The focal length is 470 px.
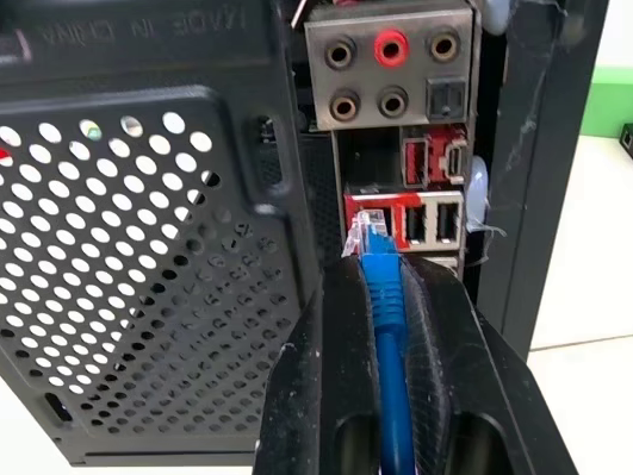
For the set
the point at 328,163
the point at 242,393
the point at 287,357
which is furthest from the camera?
the point at 242,393

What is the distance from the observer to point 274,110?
11.4cm

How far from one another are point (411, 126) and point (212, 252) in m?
0.067

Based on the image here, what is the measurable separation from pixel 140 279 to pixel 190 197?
0.121ft

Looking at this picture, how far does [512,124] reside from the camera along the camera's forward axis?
0.110 m

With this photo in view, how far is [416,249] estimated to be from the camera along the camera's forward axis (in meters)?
0.141

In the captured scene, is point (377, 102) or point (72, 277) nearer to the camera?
point (377, 102)

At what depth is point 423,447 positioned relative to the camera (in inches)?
2.57

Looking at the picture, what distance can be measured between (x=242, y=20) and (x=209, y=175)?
0.041 metres

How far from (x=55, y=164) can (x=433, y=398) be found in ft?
0.370

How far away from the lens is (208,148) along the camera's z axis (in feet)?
0.391

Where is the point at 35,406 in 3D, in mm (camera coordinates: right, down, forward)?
(-112, 68, 190)

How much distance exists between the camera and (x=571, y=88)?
0.339 ft

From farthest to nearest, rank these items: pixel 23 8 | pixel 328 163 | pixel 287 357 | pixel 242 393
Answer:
pixel 242 393 → pixel 328 163 → pixel 23 8 → pixel 287 357

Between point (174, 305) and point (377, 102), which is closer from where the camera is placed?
point (377, 102)

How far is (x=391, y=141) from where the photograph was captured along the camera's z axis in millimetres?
137

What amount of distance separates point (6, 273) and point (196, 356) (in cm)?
6.5

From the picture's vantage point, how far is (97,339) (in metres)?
0.164

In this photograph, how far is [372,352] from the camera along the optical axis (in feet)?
0.213

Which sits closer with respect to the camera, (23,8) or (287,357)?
(287,357)

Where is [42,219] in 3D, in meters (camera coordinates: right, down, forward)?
(-0.078, -0.005, 0.135)

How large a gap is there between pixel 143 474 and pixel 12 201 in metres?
0.132

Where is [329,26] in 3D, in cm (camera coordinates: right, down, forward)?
(0.3, -4.8, 10.5)
